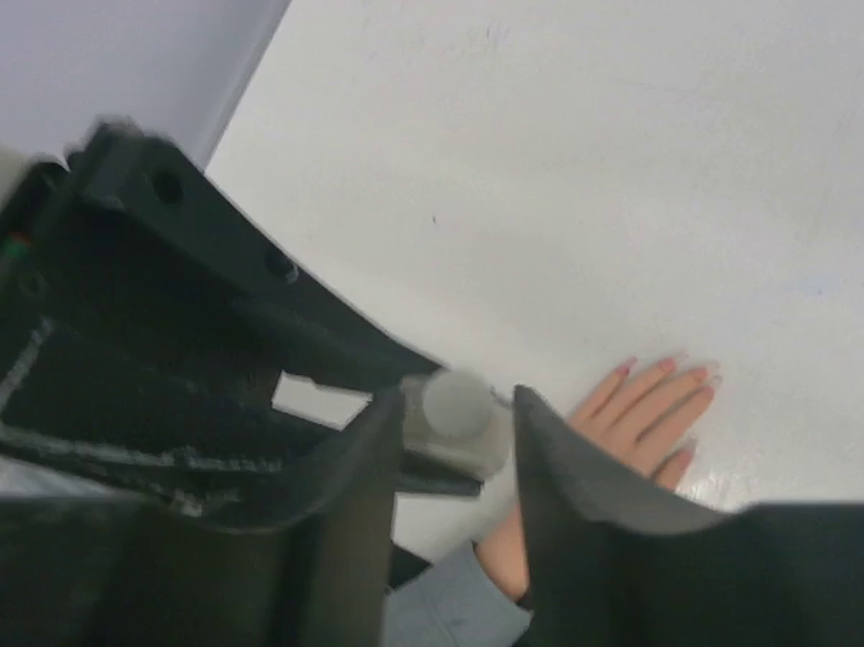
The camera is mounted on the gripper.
In this image, how far are the gripper's fingertips from the small translucent whitish bottle in cm? Leave out the unit.
0.7
What depth would a depth sensor at the camera report for the sleeve in cm? Leave out the unit.
37.1
Estimate how far the sleeve sits to the left or right of the gripper tips. I need it in cm.
0.7 left
